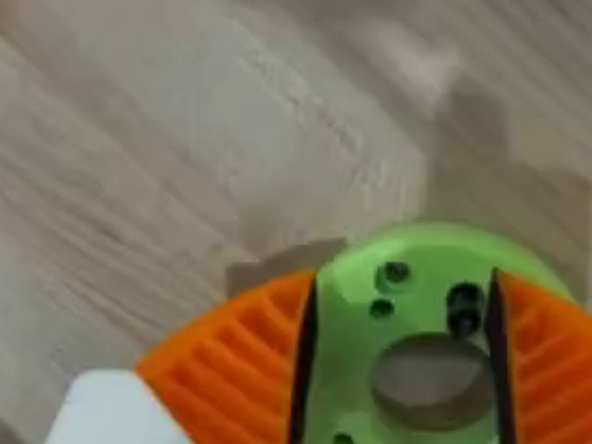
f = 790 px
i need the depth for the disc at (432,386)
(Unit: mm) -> 220 millimeters.
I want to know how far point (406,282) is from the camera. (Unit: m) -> 0.212 meters.
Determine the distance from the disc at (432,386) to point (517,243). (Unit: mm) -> 47 millimeters.
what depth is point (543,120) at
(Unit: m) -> 0.201 meters.
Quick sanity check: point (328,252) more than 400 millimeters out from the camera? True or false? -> False.
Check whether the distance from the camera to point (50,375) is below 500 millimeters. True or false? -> True.
